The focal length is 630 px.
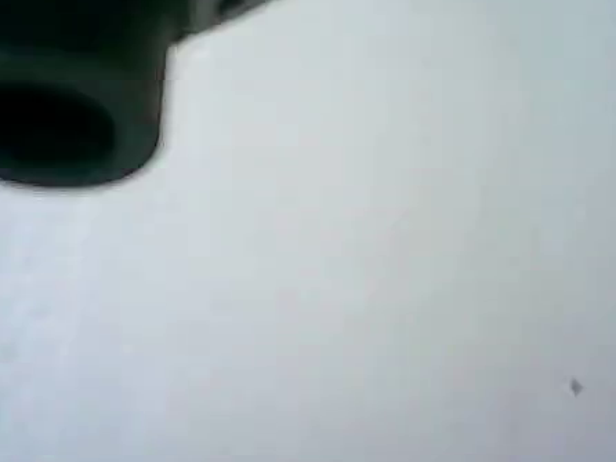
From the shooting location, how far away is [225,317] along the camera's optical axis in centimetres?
26.8

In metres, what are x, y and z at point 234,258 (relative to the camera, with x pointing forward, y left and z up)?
(0.263, 0.031, -0.012)

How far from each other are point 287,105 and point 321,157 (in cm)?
2.5

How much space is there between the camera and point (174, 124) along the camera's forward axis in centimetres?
25.3

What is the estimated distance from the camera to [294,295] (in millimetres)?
265

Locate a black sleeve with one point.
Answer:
(37, 123)

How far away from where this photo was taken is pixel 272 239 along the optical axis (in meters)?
0.26

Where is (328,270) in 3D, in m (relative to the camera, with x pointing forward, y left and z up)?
(0.263, -0.008, -0.017)

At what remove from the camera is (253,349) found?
271mm

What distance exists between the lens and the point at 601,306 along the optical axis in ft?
0.86

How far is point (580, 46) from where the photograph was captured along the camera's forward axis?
0.797 ft

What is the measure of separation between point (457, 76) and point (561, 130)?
0.151ft

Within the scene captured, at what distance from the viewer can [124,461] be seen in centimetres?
28.3

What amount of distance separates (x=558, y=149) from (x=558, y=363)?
3.51 inches

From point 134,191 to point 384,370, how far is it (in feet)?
0.43
